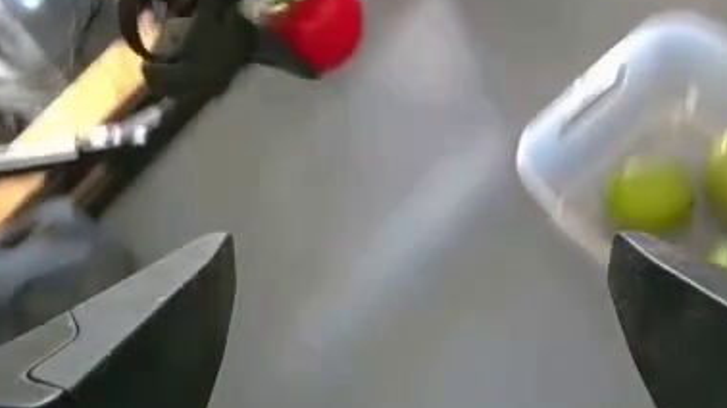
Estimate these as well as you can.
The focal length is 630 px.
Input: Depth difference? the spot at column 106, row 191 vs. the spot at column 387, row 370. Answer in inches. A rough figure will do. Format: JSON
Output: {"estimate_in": 7}
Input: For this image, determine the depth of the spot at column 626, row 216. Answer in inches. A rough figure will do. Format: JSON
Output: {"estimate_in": 15}
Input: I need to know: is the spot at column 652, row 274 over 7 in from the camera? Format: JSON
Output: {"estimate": false}
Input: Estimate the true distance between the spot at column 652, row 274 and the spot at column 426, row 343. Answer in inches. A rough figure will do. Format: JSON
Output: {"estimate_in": 13}
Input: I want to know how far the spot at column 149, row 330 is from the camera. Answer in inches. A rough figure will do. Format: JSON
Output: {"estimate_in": 3}
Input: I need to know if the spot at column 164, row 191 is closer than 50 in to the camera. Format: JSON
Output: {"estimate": true}
